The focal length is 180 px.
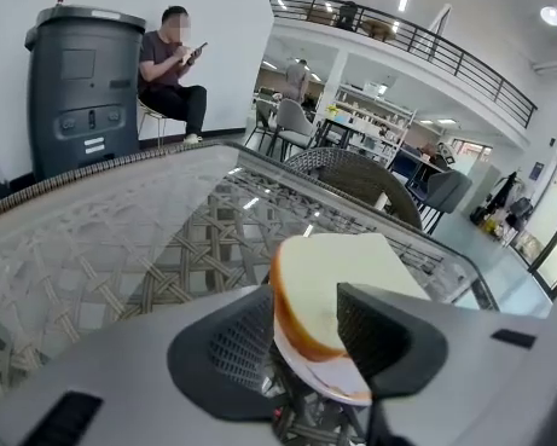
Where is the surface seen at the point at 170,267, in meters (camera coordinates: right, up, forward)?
(-0.098, -0.042, 0.158)

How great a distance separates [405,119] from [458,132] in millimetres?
2582

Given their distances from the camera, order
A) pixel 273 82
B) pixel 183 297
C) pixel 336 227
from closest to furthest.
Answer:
pixel 183 297 < pixel 336 227 < pixel 273 82

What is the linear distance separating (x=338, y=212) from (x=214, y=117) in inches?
101.19

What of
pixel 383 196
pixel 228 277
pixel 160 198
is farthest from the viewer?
pixel 383 196

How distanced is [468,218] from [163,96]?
20.703 feet

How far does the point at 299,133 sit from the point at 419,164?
1367mm

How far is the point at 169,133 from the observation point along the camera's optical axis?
172.7 centimetres

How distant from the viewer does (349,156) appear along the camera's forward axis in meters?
0.673

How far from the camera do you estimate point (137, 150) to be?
891mm

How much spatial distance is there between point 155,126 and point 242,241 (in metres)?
1.983

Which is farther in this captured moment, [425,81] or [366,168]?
[425,81]

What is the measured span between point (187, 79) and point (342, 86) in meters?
3.572

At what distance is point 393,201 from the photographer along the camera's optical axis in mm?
634

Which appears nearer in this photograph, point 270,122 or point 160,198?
point 160,198

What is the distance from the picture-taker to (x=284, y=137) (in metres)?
1.791

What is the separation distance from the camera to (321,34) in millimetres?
2745

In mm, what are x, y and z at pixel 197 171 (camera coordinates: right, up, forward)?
(-134, 82, 281)

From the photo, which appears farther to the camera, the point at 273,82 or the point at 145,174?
the point at 273,82

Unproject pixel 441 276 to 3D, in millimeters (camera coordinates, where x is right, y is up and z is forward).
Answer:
(252, -94, 220)

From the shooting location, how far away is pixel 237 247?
0.653 ft

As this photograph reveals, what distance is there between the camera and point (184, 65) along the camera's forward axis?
44.20 inches

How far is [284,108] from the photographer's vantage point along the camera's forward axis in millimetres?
1488
